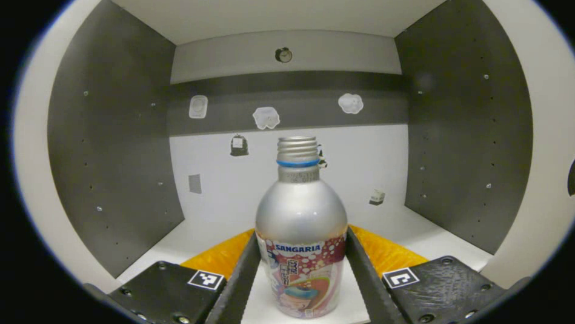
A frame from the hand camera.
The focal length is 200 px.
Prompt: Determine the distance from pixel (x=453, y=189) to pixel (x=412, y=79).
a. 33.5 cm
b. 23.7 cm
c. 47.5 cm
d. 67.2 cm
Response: b

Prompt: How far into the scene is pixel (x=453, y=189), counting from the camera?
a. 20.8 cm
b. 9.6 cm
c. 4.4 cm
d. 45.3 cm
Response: a

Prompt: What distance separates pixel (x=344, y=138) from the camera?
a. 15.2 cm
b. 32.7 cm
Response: b

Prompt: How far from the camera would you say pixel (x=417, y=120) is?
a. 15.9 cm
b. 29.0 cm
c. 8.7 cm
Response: b

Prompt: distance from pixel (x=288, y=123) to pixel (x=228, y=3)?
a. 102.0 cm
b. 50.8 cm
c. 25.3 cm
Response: c

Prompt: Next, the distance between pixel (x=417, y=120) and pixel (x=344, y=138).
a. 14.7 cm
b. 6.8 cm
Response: a

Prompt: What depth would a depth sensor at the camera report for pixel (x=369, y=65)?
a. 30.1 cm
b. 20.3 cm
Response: a

